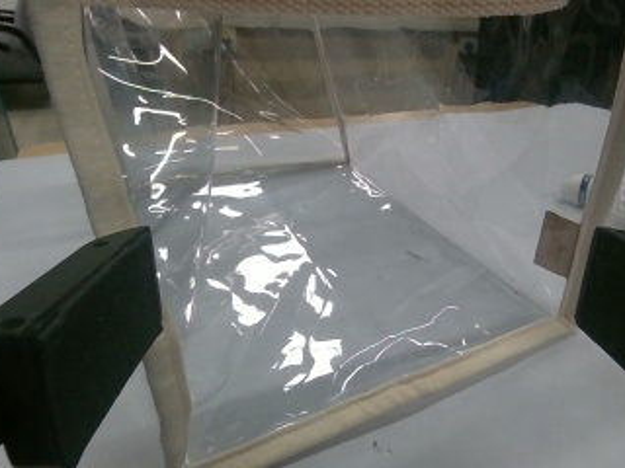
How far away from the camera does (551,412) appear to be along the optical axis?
0.565 feet

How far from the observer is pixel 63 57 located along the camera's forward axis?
3.95 inches

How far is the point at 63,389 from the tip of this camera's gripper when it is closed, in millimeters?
73

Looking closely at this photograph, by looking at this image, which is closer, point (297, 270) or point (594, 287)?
point (594, 287)

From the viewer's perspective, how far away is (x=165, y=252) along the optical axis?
25.2 cm

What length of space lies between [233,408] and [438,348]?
0.10m

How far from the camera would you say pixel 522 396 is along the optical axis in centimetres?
17.8

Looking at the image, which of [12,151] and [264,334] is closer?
[264,334]

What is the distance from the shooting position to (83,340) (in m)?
0.06

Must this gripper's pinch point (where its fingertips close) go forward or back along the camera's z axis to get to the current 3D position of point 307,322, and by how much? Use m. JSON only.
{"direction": "forward", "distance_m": 0.106}

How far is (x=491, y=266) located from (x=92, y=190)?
9.49 inches

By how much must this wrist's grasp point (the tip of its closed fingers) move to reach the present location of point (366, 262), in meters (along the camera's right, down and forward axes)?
(0.021, 0.016, 0.153)

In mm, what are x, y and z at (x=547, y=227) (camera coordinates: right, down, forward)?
(120, -3, 212)

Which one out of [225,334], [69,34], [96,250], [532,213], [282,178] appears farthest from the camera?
[282,178]

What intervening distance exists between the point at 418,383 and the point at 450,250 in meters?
0.13

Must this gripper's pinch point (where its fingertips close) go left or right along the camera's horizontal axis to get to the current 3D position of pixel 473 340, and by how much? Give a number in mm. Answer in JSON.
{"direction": "right", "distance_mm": 68}

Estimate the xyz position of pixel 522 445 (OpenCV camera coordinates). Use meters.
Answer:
(0.080, 0.081, 0.159)

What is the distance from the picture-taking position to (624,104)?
0.512 ft

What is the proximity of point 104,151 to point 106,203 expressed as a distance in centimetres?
1.2

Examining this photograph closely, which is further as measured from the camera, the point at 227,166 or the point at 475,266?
the point at 227,166

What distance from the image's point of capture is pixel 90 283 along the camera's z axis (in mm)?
67

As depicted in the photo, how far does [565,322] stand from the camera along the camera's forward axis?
212 mm

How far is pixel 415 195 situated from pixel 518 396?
0.648 feet

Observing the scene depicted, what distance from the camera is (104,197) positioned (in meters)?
0.10

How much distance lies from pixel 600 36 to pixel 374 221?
0.18m

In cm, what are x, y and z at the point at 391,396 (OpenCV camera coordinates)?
(3.2, 6.6, 17.1)

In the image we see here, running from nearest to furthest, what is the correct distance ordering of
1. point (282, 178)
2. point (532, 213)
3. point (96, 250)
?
point (96, 250), point (532, 213), point (282, 178)
